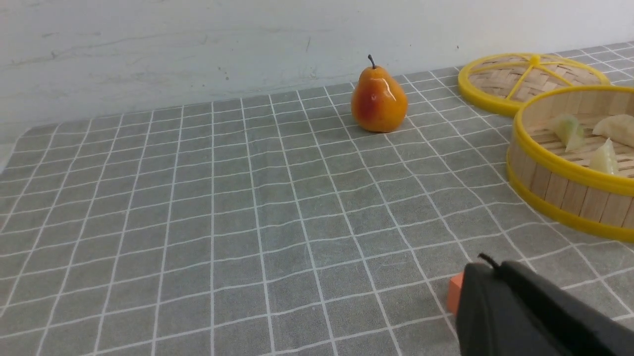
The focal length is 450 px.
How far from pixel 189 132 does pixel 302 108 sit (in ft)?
0.603

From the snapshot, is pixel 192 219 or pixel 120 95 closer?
pixel 192 219

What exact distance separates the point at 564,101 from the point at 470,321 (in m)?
0.555

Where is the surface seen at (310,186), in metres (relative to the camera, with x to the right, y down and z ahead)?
(-0.012, 0.003, 0.544)

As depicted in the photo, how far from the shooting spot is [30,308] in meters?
0.410

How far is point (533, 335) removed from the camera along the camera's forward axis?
0.085 m

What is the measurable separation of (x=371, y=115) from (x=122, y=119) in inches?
16.64

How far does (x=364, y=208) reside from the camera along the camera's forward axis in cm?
50.0

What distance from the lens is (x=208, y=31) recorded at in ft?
2.319

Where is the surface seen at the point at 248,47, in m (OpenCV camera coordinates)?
(-0.118, -0.223, 0.735)

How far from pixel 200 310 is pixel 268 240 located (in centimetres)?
10.2

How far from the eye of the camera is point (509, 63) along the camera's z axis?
2.426 feet

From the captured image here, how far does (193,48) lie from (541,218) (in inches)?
22.04

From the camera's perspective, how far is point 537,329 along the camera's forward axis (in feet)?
0.285

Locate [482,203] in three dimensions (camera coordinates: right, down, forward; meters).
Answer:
(0.178, 0.022, 0.493)

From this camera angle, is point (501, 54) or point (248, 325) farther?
point (501, 54)

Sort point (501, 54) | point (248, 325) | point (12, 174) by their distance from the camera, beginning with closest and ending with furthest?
point (248, 325)
point (12, 174)
point (501, 54)

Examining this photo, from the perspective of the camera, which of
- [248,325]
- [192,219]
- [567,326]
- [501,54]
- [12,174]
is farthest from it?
[501,54]

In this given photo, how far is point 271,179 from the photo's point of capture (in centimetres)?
56.3

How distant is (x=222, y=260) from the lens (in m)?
0.446

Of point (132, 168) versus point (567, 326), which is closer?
point (567, 326)

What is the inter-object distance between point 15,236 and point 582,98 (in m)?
0.695

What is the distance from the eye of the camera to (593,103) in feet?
1.855
